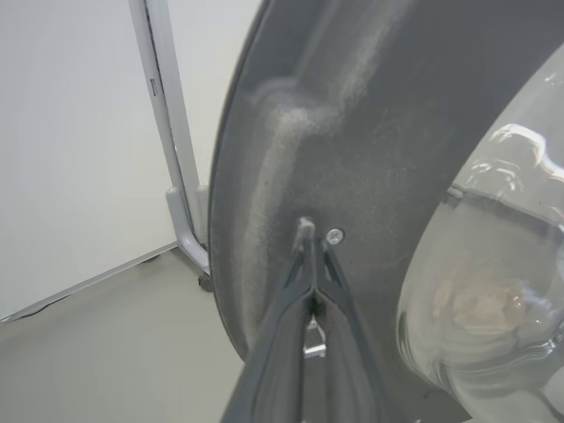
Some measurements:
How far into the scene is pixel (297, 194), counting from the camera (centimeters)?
10.9cm.
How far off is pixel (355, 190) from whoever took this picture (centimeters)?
11.3cm.
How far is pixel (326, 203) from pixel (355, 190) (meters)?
0.013m.
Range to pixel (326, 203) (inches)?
4.4in.
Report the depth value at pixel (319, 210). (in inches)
4.4in.
